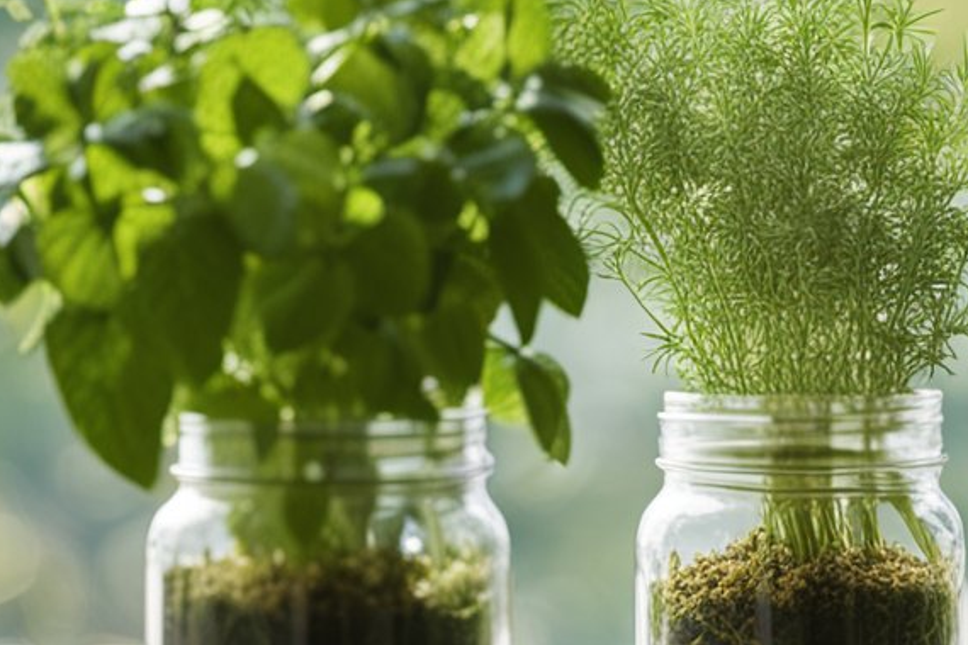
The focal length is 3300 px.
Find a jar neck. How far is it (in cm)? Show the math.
Position in the image: (335, 450)
Edge pixels: (177, 454), (488, 450)
Apparent size = √((488 − 177)² + (454 − 450)²) = 311 px
Physical size ≈ 8.6 cm
Distance from the camera = focal length × physical size / apparent size = 3300 × 8.6 / 311 = 91.3 cm
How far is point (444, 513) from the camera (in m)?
0.935
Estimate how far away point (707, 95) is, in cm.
98.9
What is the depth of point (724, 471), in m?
0.989
